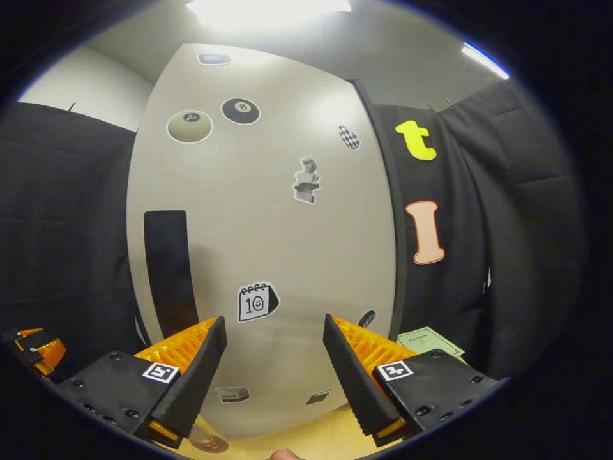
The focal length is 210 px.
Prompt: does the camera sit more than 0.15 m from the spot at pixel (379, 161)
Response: Yes

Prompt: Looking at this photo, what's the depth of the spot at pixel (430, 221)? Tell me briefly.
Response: Roughly 0.708 m.

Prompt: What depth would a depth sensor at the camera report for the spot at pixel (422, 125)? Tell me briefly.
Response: Maybe 0.747 m.

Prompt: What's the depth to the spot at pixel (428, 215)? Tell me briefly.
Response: Looks like 0.707 m.

